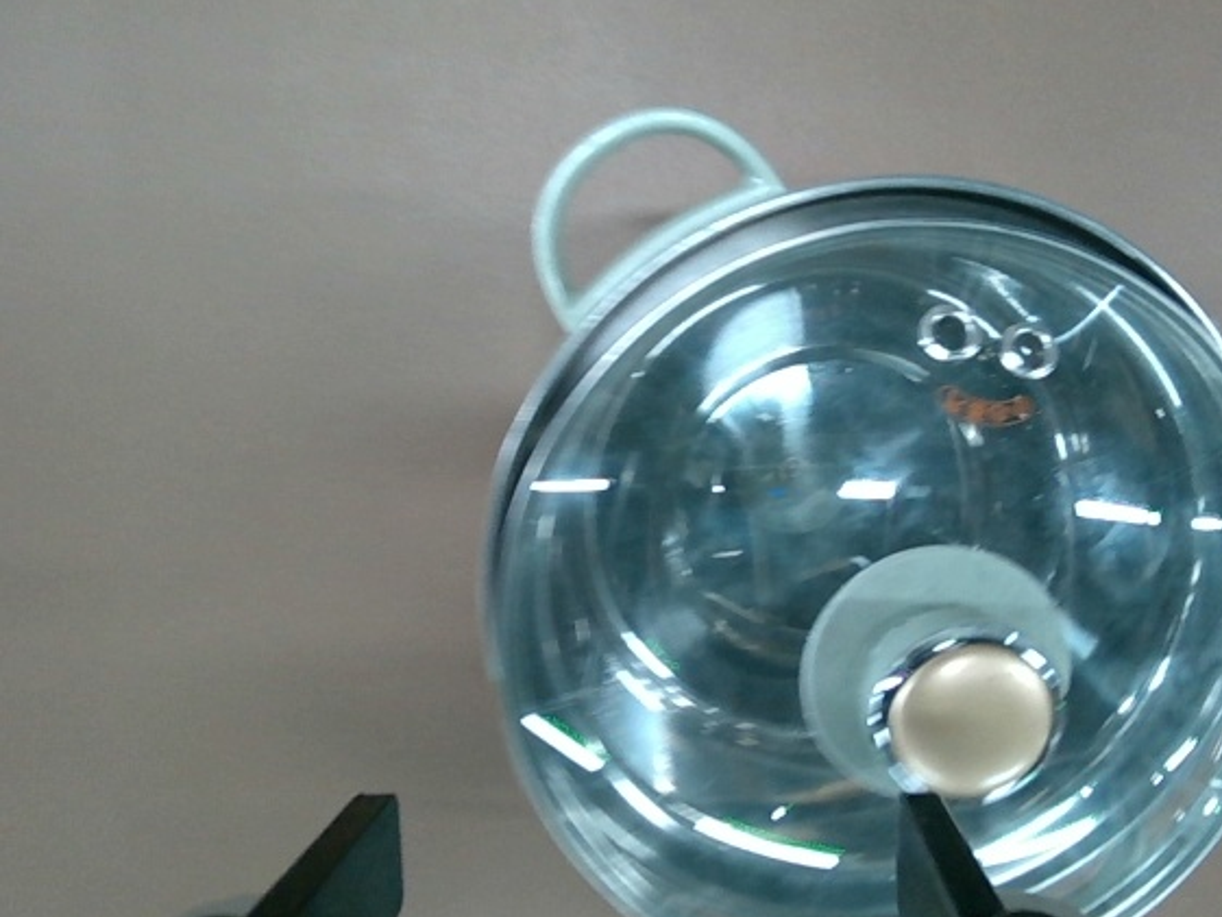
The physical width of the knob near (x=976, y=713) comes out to 37 mm.
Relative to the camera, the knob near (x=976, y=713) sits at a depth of 191 mm.
